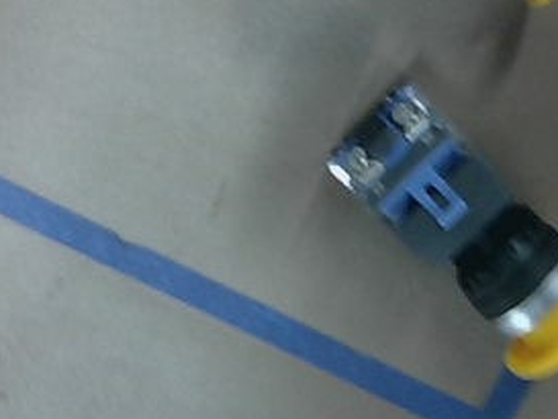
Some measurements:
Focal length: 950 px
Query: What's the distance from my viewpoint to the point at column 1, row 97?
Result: 26.9 cm.
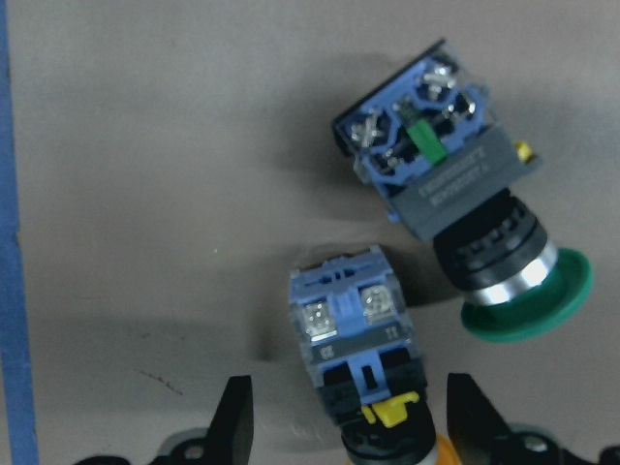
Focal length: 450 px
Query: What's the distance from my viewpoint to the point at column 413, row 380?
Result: 12.3 cm.
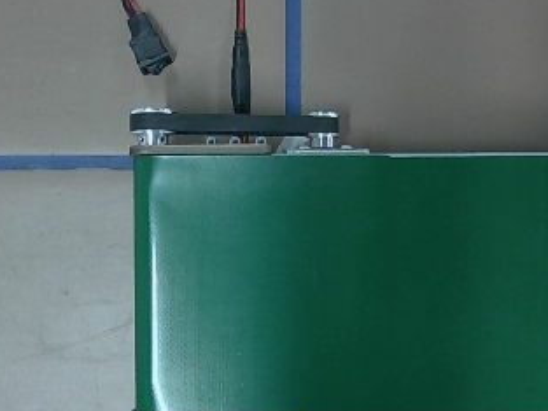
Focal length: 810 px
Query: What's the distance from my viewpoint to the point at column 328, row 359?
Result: 45.8 cm.
